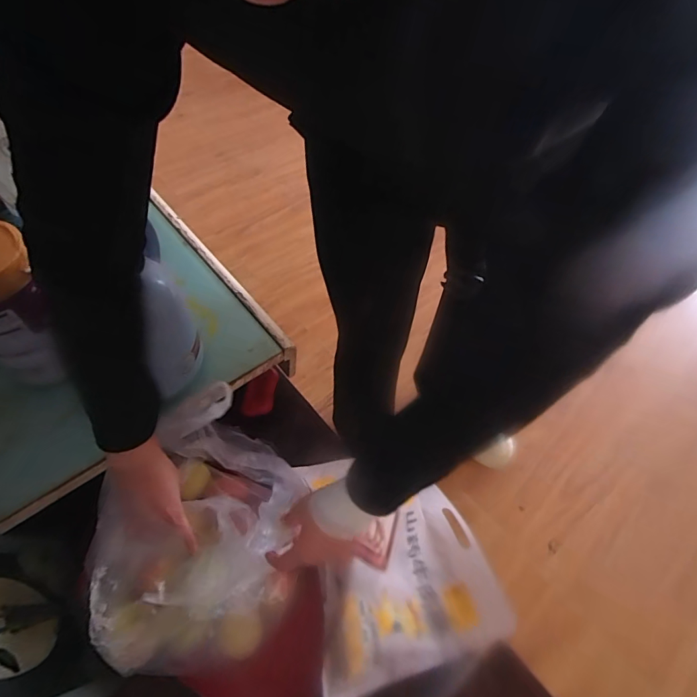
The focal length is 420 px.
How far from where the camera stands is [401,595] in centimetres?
58.8

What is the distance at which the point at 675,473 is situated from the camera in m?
1.23

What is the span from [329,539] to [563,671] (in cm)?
85.8

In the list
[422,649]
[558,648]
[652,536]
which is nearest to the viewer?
[422,649]

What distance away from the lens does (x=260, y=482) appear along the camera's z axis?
2.176 ft

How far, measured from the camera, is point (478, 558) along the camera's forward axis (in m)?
0.69

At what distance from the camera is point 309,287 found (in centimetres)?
146.2

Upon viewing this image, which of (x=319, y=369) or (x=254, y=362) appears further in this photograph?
(x=319, y=369)

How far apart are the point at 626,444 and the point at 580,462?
0.19 meters

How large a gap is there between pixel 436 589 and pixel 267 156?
168.8 cm

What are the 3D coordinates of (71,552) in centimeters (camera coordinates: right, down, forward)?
(-42.0, 30.9, 63.7)

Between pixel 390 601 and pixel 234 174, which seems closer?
pixel 390 601

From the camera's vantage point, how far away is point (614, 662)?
941mm

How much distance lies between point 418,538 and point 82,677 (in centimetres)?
47.4

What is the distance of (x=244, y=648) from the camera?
0.55m

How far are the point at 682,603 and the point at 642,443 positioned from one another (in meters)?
0.42

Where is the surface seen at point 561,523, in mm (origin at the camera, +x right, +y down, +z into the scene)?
(567, 465, 1122)

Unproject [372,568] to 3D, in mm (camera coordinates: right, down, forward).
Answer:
(32, 299, 571)

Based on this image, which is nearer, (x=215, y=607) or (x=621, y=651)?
(x=215, y=607)

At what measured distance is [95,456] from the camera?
58.4 centimetres

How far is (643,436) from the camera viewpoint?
51.18 inches

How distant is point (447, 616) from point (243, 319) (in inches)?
23.63

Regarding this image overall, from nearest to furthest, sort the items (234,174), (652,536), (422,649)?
(422,649)
(652,536)
(234,174)
